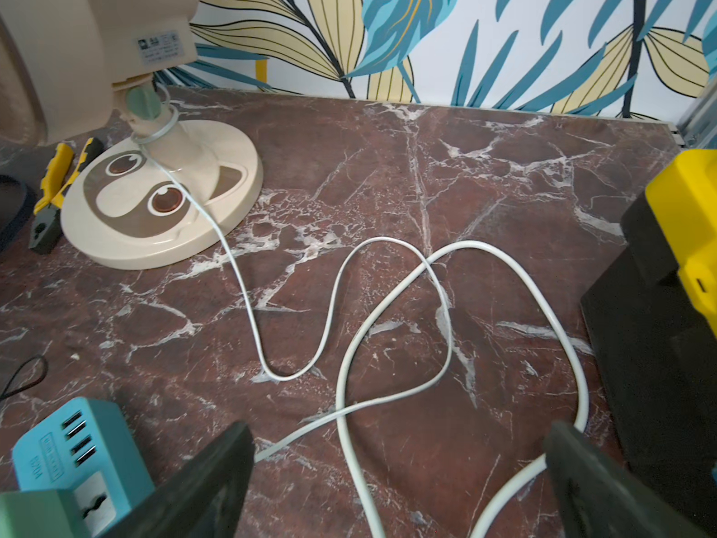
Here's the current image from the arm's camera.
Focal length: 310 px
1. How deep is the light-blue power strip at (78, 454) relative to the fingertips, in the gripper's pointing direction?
Around 71 mm forward.
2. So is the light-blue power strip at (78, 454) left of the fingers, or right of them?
From what I can see, left.
